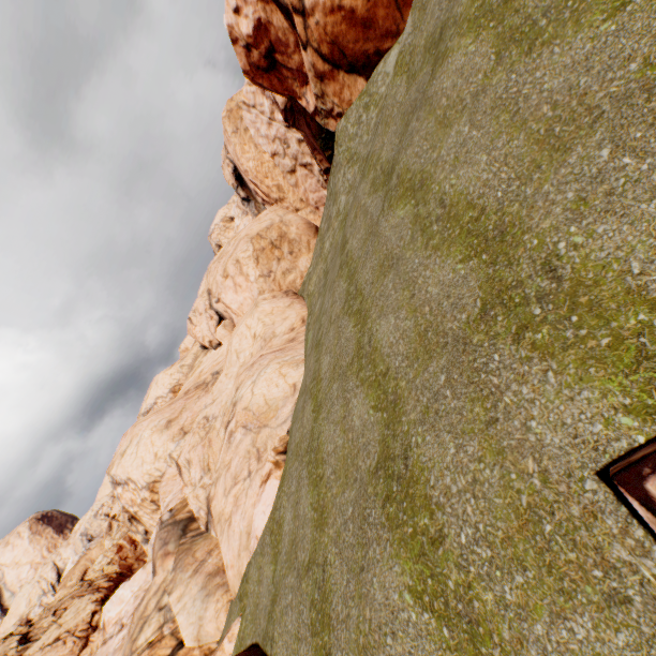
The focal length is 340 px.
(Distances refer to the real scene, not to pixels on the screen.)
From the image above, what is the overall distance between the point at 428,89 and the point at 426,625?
10114 mm

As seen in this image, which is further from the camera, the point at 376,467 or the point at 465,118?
the point at 465,118

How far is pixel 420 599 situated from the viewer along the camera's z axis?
3.78 m

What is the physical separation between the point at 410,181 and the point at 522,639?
7.72 meters

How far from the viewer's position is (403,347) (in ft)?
20.0

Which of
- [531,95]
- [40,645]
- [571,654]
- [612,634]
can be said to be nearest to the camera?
[612,634]

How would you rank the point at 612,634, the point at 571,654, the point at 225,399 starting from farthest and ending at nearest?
1. the point at 225,399
2. the point at 571,654
3. the point at 612,634

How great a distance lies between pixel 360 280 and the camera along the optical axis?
9.83 meters

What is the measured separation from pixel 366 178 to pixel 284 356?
10.1m

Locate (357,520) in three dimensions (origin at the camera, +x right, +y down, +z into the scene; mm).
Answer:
(493, 3210, 5683)

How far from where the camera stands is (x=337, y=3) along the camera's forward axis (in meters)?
18.3

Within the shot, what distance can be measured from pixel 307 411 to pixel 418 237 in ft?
21.9

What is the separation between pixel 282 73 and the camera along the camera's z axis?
27.0m

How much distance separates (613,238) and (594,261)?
9.5 inches

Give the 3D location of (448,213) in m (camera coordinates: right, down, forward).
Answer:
(2.10, -1.99, 5.97)

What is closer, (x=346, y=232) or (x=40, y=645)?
(x=346, y=232)

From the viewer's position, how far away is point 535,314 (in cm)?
366

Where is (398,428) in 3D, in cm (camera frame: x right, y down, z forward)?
(113, 161, 549)

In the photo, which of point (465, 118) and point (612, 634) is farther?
point (465, 118)

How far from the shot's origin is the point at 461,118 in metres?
6.30

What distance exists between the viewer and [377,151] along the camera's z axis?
1263cm

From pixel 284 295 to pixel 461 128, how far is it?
2221 cm

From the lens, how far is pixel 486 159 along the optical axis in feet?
17.7
